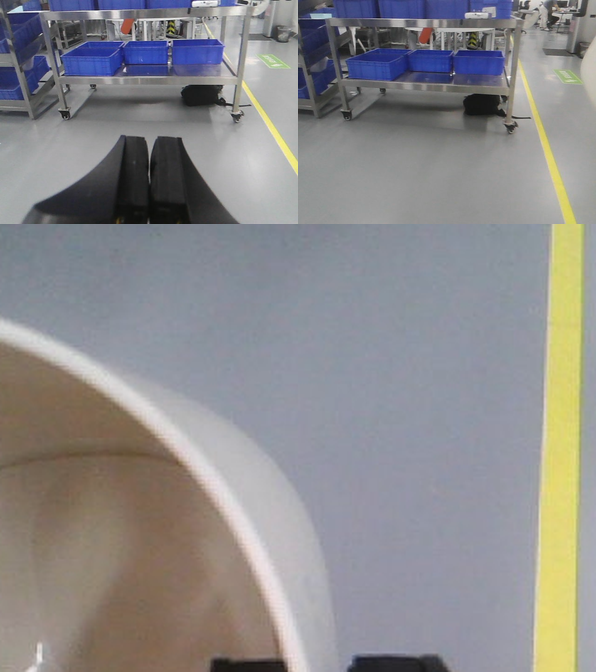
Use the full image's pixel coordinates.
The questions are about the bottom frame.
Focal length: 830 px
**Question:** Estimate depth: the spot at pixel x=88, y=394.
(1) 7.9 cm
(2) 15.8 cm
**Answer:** 2

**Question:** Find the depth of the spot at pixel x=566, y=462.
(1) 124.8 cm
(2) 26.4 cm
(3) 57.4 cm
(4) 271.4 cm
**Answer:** 1

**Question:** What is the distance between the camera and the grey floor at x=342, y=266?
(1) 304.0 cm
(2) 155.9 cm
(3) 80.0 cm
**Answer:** 2

